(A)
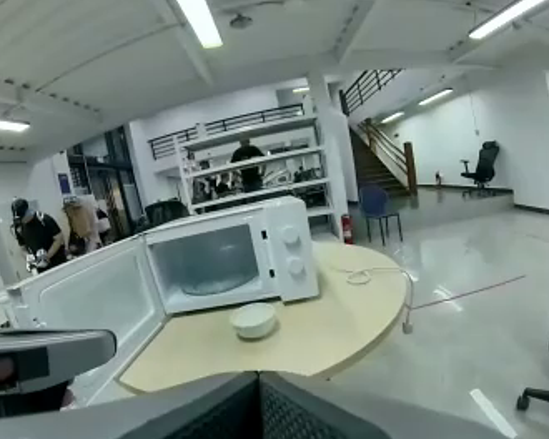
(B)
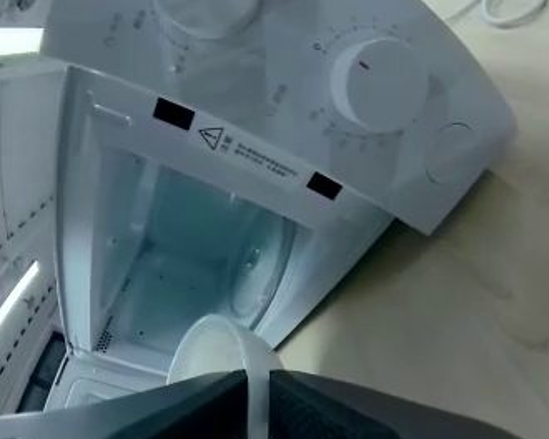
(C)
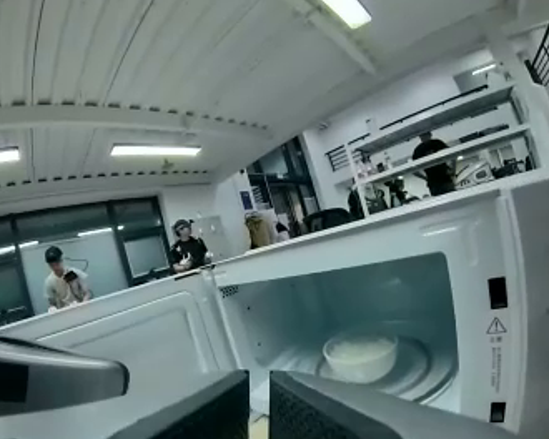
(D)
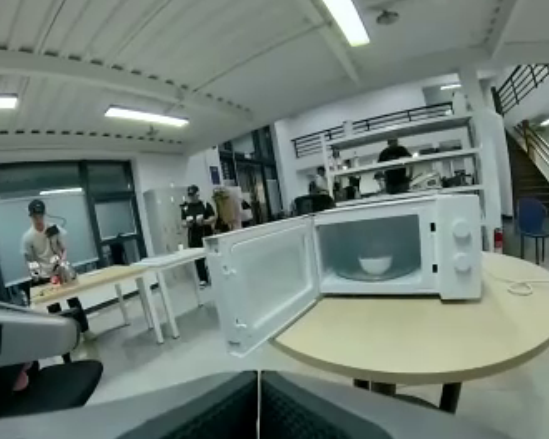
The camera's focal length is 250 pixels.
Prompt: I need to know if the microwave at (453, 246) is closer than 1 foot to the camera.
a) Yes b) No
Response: b)

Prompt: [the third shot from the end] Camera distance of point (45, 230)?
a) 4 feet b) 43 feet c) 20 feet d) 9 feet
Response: d)

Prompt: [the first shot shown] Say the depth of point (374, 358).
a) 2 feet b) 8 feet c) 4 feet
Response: c)

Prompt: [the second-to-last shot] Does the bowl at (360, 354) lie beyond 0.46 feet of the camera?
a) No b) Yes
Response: b)

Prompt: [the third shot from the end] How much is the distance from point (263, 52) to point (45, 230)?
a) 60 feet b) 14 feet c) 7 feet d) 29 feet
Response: b)

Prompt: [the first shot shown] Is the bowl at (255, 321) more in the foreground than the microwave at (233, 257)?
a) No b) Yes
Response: b)

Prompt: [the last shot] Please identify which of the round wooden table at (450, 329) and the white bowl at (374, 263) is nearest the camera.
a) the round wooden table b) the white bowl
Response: a)

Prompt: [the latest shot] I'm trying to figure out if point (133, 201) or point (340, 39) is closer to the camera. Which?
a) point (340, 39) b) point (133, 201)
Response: a)

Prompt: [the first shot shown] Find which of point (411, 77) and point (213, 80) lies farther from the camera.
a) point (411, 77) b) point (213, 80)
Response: a)

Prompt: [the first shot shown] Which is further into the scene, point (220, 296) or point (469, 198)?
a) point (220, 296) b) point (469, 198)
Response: b)

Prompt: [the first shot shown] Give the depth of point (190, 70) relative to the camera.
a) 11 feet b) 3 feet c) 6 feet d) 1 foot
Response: a)

